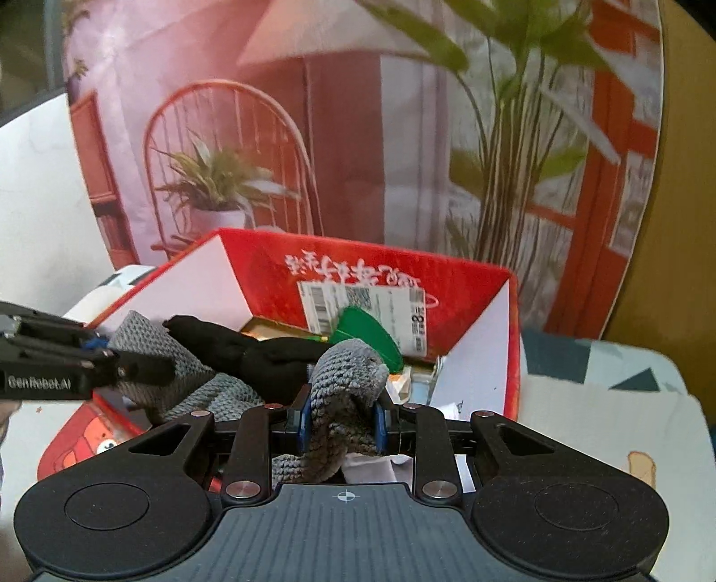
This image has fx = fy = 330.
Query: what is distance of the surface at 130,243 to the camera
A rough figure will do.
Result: 30 inches
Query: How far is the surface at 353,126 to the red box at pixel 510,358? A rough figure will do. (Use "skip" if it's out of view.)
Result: 15 inches
